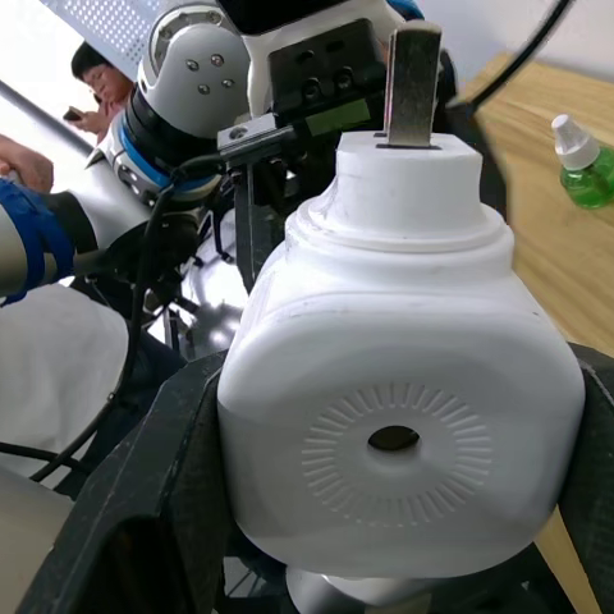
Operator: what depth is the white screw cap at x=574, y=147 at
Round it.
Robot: 40 centimetres
